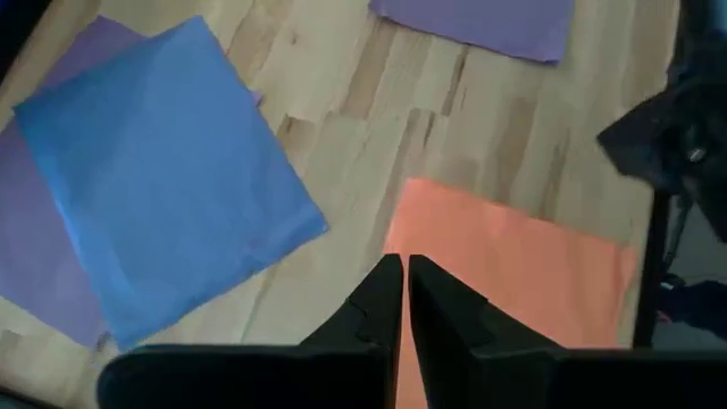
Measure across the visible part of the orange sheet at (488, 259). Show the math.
Actual size ≈ 24.5 cm
Edges: (391, 226), (620, 305)
Apparent size = √((620 − 391)² + (305 − 226)²) = 242 px
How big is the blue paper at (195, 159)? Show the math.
Actual size ≈ 23.1 cm
Edges: (68, 229), (264, 121)
Apparent size = √((264 − 68)² + (229 − 121)²) = 224 px
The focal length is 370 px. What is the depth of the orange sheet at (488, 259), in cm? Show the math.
Depth = focal length × actual size ÷ apparent size = 370 × 24.5 ÷ 242 = 37.5 cm
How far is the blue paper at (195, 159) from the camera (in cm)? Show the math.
Depth = focal length × actual size ÷ apparent size = 370 × 23.1 ÷ 224 = 38.2 cm
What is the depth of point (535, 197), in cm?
39.2
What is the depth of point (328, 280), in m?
0.37
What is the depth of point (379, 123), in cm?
40.7
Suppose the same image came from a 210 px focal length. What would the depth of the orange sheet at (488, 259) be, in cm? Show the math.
Depth = focal length × actual size ÷ apparent size = 210 × 24.5 ÷ 242 = 21.3 cm
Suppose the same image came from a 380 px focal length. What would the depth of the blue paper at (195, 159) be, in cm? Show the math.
Depth = focal length × actual size ÷ apparent size = 380 × 23.1 ÷ 224 = 39.2 cm
